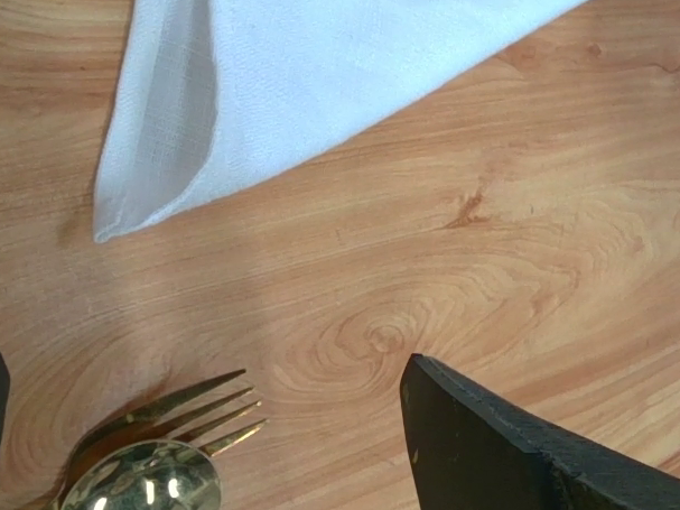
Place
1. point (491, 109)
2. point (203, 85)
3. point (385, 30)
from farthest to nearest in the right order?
point (491, 109)
point (385, 30)
point (203, 85)

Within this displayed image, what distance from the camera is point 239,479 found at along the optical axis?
224 mm

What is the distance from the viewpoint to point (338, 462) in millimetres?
249

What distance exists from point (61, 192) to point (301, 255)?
8.4cm

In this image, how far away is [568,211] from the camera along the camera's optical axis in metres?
0.333

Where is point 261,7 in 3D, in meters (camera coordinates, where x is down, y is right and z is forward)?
(-0.081, -0.026, 0.240)

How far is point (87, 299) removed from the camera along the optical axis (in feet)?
0.644

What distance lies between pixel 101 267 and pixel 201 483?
67 millimetres

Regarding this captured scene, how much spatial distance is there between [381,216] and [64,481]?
141 millimetres

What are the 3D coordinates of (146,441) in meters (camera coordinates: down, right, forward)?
(0.052, -0.054, 0.195)

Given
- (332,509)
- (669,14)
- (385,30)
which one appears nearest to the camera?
(332,509)

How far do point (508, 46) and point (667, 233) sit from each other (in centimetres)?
13.1

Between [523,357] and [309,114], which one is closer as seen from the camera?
[309,114]

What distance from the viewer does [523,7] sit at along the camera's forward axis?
31.9 cm

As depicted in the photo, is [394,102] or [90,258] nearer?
[90,258]

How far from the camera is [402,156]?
27.4 cm

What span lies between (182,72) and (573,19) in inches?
7.77

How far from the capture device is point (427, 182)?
11.09 inches

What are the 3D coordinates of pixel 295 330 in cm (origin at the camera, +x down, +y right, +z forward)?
(2.5, -1.5, 24.0)

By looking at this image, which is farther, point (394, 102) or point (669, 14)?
point (669, 14)

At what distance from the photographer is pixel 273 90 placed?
0.239 meters

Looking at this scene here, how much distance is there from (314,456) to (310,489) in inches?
0.42

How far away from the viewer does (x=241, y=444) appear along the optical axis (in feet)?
0.740
